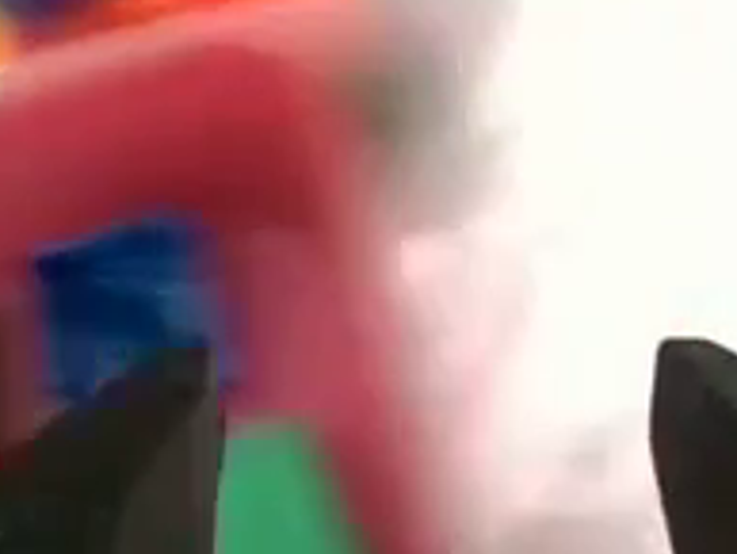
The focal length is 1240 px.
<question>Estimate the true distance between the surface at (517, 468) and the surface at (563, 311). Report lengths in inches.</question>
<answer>Roughly 1.2 inches.</answer>
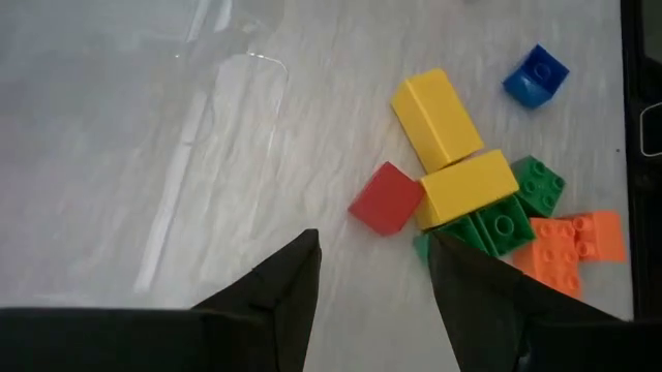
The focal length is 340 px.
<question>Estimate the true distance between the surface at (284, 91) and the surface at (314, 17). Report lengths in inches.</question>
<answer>Roughly 2.6 inches.</answer>
